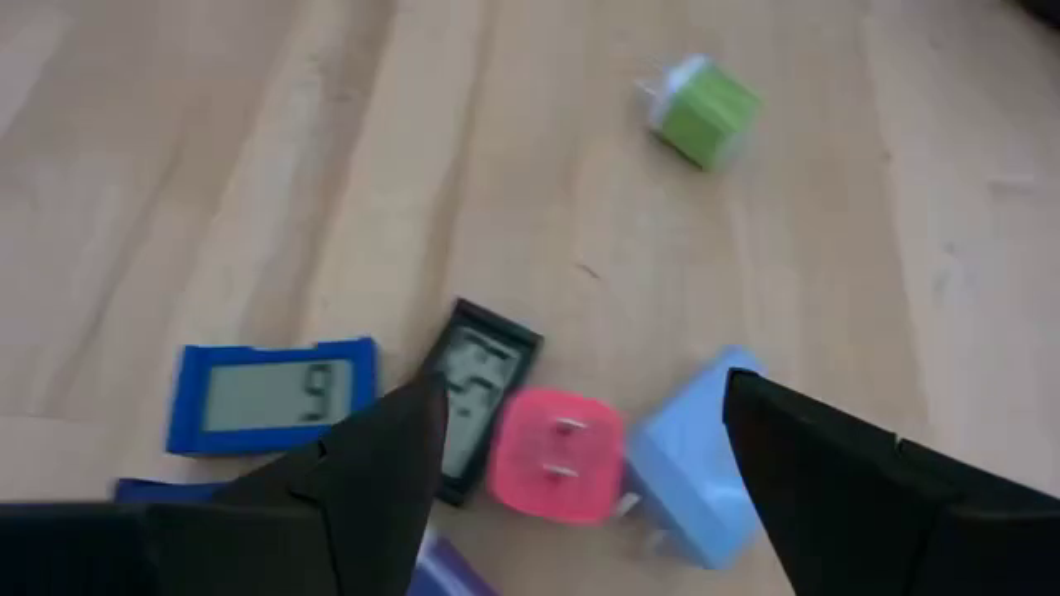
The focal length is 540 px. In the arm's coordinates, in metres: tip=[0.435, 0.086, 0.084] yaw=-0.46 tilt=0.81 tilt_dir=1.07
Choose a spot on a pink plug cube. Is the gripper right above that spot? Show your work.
Pink plug cube: pixel (560, 456)
Where the gripper would land: (565, 434)
Error right in the picture ≈ 0.000 m
Error up in the picture ≈ -0.006 m
Picture right, in the arm's axes = (cos(yaw), sin(yaw)) = (cos(-0.46), sin(-0.46)) = (0.896, -0.444)
Picture up, in the arm's axes = (-sin(yaw), cos(yaw)) = (0.444, 0.896)
Move = error right × picture right + error up × picture up = 0.000 × (0.896, -0.444) + (-0.006) × (0.444, 0.896) = (-0.003, -0.005) m
Target = tip + move = (0.435, 0.086) + (-0.003, -0.005) = (0.432, 0.081) m
Distance to move = √((-0.003)² + (-0.005)²) = 0.006 m
Lined up (within 0.02 m)? 0.006 < 0.02, so yes
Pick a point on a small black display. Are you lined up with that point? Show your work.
Small black display: pixel (481, 386)
Where the gripper would land: (565, 434)
Error right in the picture ≈ -0.024 m
Error up in the picture ≈ 0.019 m
Picture right, in the arm's axes = (cos(yaw), sin(yaw)) = (cos(-0.46), sin(-0.46)) = (0.896, -0.444)
Picture up, in the arm's axes = (-sin(yaw), cos(yaw)) = (0.444, 0.896)
Move = error right × picture right + error up × picture up = -0.024 × (0.896, -0.444) + 0.019 × (0.444, 0.896) = (-0.013, 0.028) m
Target = tip + move = (0.435, 0.086) + (-0.013, 0.028) = (0.422, 0.114) m
Distance to move = √((-0.013)² + 0.028²) = 0.031 m
Lined up (within 0.02 m)? 0.031 ≥ 0.02, so no
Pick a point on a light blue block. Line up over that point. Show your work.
Light blue block: pixel (704, 472)
Where the gripper would land: (565, 434)
Error right in the picture ≈ 0.043 m
Error up in the picture ≈ -0.008 m
Picture right, in the arm's axes = (cos(yaw), sin(yaw)) = (cos(-0.46), sin(-0.46)) = (0.896, -0.444)
Picture up, in the arm's axes = (-sin(yaw), cos(yaw)) = (0.444, 0.896)
Move = error right × picture right + error up × picture up = 0.043 × (0.896, -0.444) + (-0.008) × (0.444, 0.896) = (0.035, -0.026) m
Target = tip + move = (0.435, 0.086) + (0.035, -0.026) = (0.470, 0.060) m
Distance to move = √(0.035² + (-0.026)²) = 0.044 m
Lined up before moving (within 0.02 m)? 0.044 ≥ 0.02, so no
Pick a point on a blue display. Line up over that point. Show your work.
Blue display: pixel (274, 398)
Where the gripper would land: (565, 434)
Error right in the picture ≈ -0.088 m
Error up in the picture ≈ 0.014 m
Picture right, in the arm's axes = (cos(yaw), sin(yaw)) = (cos(-0.46), sin(-0.46)) = (0.896, -0.444)
Picture up, in the arm's axes = (-sin(yaw), cos(yaw)) = (0.444, 0.896)
Move = error right × picture right + error up × picture up = -0.088 × (0.896, -0.444) + 0.014 × (0.444, 0.896) = (-0.073, 0.052) m
Target = tip + move = (0.435, 0.086) + (-0.073, 0.052) = (0.362, 0.138) m
Distance to move = √((-0.073)² + 0.052²) = 0.090 m
Lined up before moving (within 0.02 m)? 0.090 ≥ 0.02, so no
